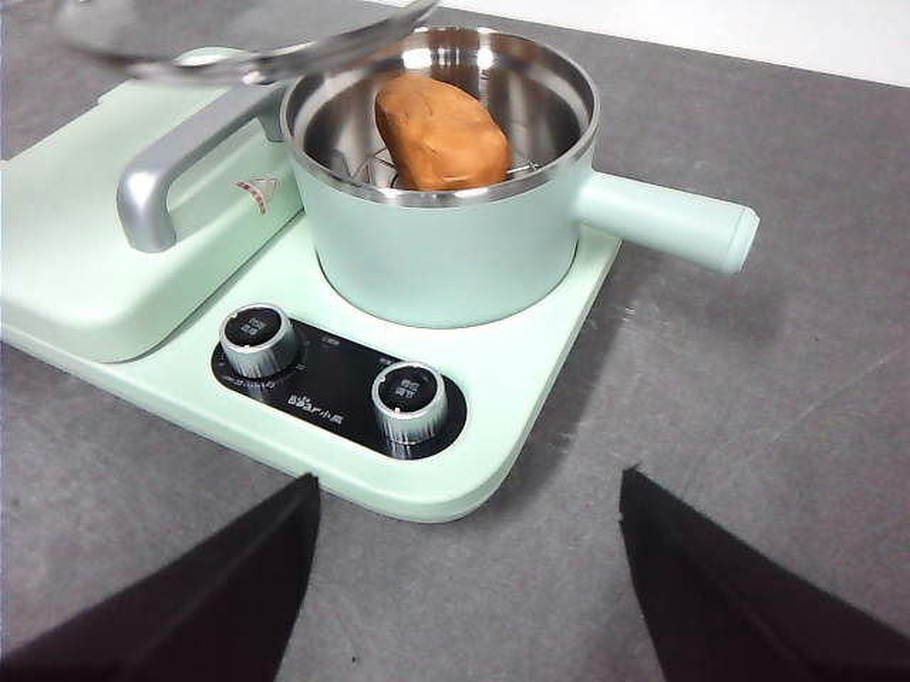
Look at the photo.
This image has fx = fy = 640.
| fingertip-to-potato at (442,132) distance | 0.230 m. |
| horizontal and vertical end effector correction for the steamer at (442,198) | Left by 0.011 m, up by 0.029 m. |
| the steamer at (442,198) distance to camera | 0.275 m. |
